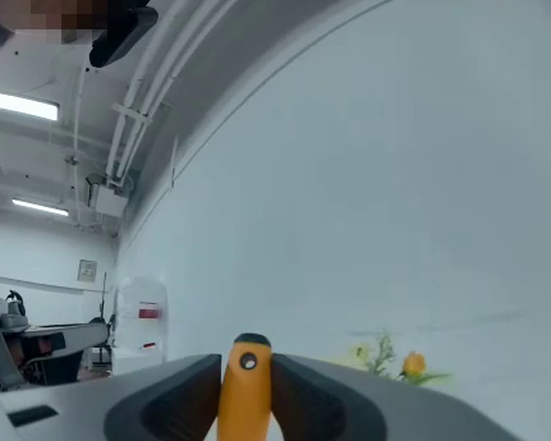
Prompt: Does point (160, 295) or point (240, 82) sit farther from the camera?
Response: point (240, 82)

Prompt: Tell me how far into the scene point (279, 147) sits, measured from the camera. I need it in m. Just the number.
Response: 0.661

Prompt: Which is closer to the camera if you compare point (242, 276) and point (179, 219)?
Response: point (242, 276)

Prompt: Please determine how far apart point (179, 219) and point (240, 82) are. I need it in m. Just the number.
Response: 0.993

